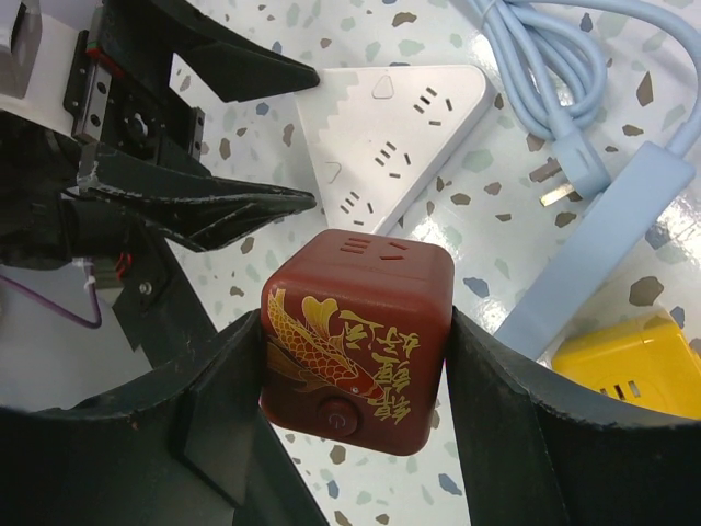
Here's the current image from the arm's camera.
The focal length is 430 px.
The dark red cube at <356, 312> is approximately 2.1 inches in width.
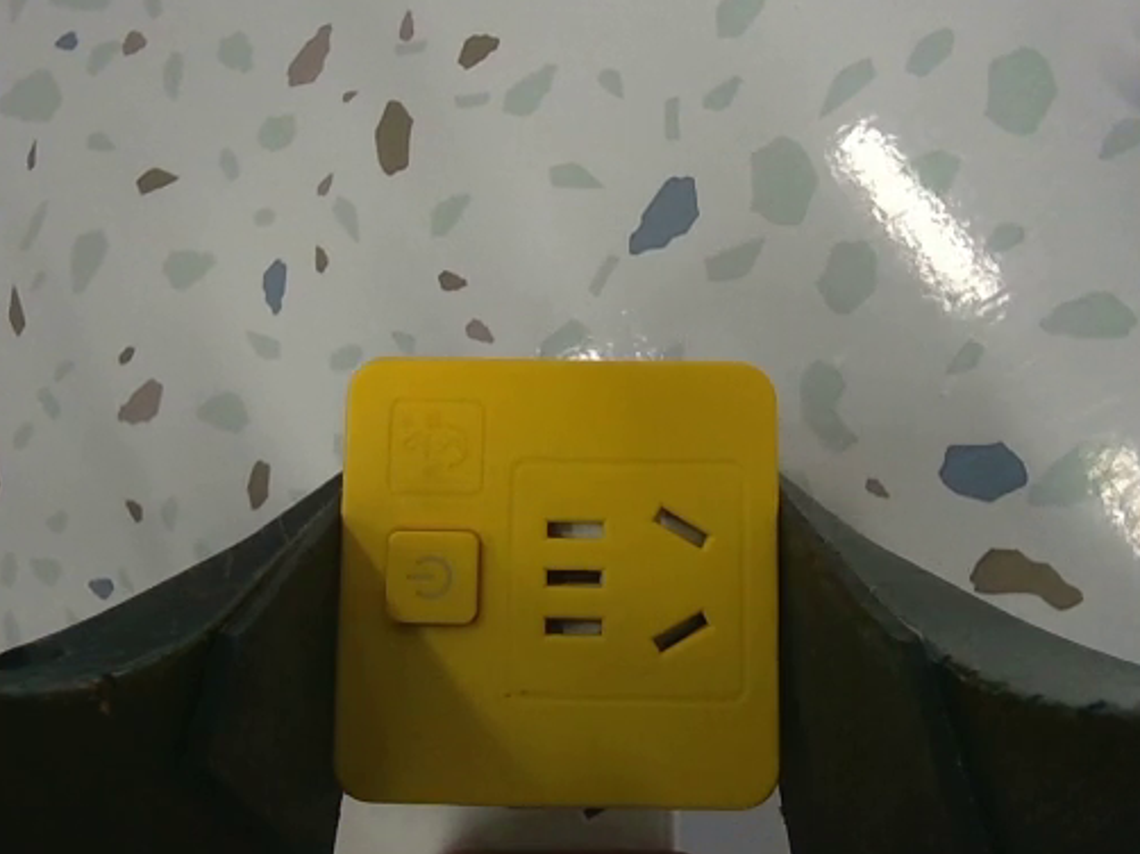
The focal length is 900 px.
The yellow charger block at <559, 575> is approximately 2.2 inches in width.
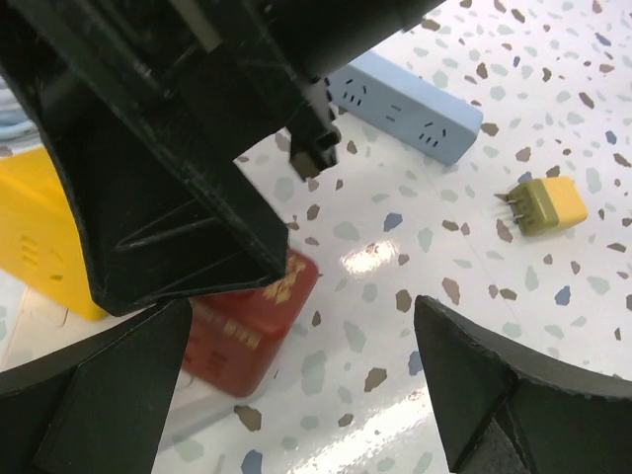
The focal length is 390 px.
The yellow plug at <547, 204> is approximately 2.0 inches in width.
